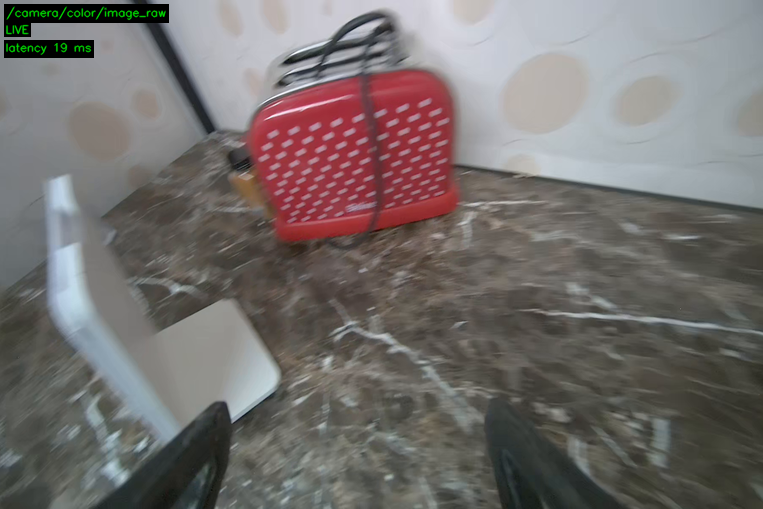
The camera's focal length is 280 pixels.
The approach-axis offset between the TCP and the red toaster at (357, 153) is 0.280 m.
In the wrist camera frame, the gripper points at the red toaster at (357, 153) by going up.
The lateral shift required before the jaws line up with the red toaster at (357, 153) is 0.002 m left.
